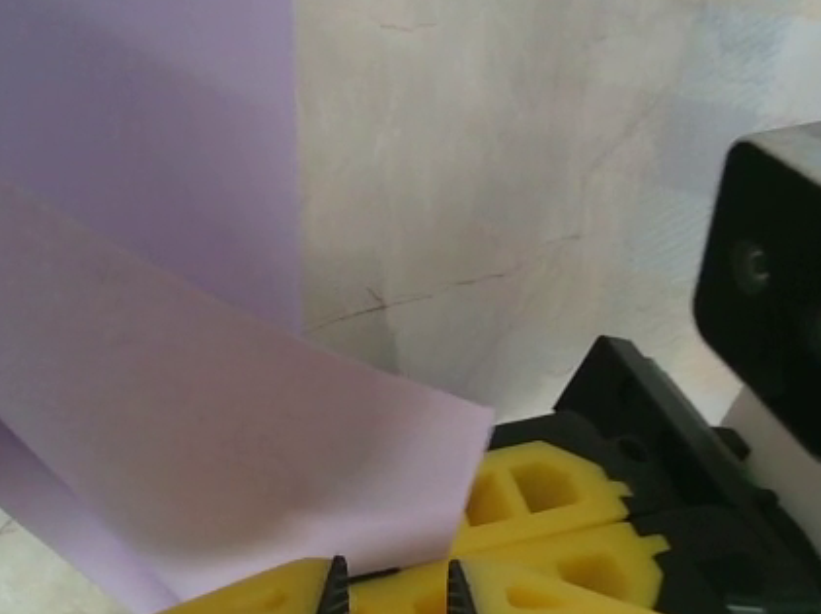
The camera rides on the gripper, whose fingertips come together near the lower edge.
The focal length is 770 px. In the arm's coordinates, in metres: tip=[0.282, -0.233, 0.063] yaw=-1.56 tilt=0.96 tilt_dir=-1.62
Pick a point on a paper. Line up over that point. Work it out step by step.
Paper: pixel (209, 466)
Where the gripper would land: (227, 502)
Offset right in the image ≈ 0.000 m
Offset up in the image ≈ 0.006 m
Image right, in the arm's axes = (cos(yaw), sin(yaw)) = (cos(-1.56), sin(-1.56)) = (0.011, -1.000)
Image up, in the arm's axes = (-sin(yaw), cos(yaw)) = (1.000, 0.011)
Move = offset right × image right + offset up × image up = 0.000 × (0.011, -1.000) + 0.006 × (1.000, 0.011) = (0.006, 0.000) m
New position = tip + move = (0.282, -0.233) + (0.006, 0.000) = (0.288, -0.233) m
Distance to move = √(0.006² + 0.000²) = 0.006 m
Lined up already (within 0.02 m)? 0.006 < 0.02, so yes
